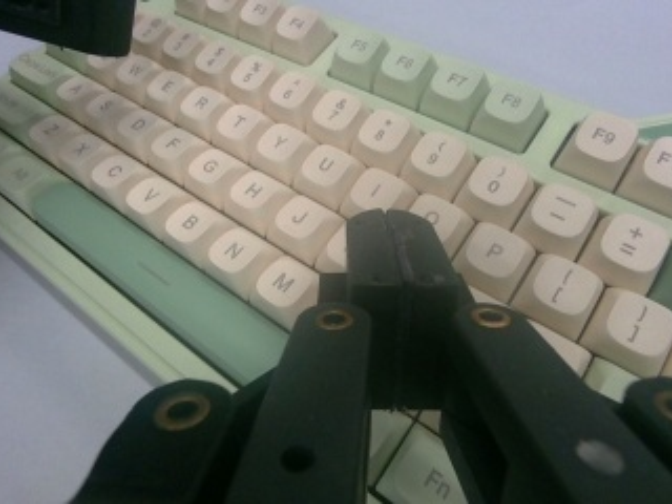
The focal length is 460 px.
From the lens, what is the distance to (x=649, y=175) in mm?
118

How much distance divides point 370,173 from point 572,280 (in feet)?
0.206

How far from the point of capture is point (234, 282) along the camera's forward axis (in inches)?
5.07

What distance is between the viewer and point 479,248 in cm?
12.0

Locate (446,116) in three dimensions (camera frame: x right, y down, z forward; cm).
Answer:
(3.6, -4.4, 14.6)

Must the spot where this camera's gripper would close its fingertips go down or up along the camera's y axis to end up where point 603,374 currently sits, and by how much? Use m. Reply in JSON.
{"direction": "down", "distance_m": 0.022}

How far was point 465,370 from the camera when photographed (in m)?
0.065

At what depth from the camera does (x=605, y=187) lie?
12.7cm

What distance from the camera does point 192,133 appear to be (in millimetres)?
165

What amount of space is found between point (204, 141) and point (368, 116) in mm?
59

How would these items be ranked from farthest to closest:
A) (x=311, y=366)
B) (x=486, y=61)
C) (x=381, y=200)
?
(x=486, y=61) > (x=381, y=200) > (x=311, y=366)

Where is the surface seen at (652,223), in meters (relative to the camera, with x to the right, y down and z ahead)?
(0.080, -0.007, 0.112)

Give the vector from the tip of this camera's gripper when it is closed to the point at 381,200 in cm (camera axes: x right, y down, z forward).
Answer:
(0.0, -2.1, 2.0)

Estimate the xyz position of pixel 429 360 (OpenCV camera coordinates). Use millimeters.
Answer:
(16, 18, 77)

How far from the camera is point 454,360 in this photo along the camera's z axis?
6.8 cm

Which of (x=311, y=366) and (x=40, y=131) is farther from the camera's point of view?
(x=40, y=131)

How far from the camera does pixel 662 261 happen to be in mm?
111

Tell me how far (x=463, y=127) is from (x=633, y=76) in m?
0.102

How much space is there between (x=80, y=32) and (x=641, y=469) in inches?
6.25

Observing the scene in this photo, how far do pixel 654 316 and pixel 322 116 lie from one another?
0.356ft

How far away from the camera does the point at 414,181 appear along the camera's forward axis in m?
0.136

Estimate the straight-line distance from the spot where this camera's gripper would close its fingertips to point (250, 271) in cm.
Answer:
4.0

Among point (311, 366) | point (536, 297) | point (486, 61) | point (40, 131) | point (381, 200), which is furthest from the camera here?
point (486, 61)

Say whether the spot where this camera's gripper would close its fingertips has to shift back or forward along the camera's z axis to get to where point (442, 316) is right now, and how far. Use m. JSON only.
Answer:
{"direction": "back", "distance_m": 0.037}

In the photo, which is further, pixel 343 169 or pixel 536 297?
pixel 343 169

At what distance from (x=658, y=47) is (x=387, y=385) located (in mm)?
209

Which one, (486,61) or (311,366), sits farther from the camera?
(486,61)
